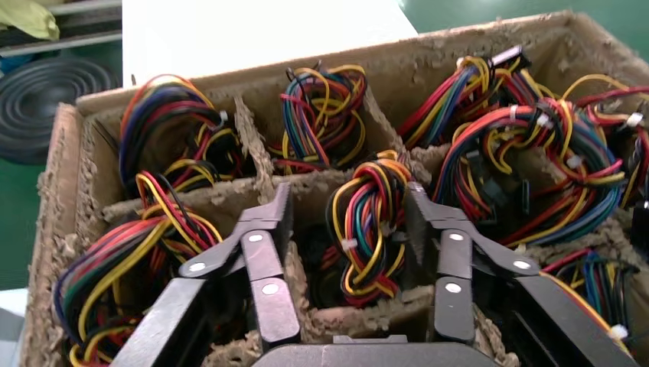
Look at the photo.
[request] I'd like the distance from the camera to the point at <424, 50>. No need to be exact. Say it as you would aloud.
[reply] Twenty-five centimetres
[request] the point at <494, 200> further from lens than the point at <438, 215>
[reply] Yes
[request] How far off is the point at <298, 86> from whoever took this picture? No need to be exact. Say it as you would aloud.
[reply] Twenty-one centimetres
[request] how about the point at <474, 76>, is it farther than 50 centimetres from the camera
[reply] No
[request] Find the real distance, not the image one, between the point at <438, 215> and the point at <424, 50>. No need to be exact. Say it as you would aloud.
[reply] Seventeen centimetres
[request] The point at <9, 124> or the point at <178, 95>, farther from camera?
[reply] The point at <9, 124>
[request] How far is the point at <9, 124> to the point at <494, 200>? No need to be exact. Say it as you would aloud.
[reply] One hundred one centimetres
